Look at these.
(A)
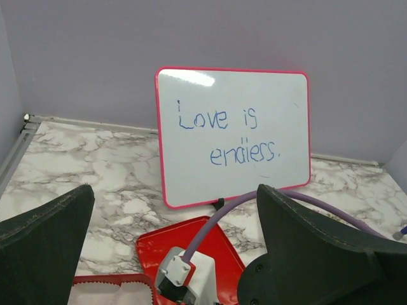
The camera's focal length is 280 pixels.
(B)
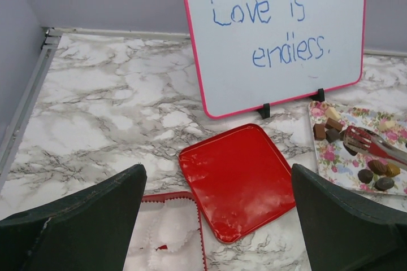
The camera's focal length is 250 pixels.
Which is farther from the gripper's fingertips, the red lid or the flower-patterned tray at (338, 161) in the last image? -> flower-patterned tray
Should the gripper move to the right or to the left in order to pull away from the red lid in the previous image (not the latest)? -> right
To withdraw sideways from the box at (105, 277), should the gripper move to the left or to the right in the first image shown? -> right
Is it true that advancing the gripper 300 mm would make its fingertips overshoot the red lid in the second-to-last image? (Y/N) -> Y
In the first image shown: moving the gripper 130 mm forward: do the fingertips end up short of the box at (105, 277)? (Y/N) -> N
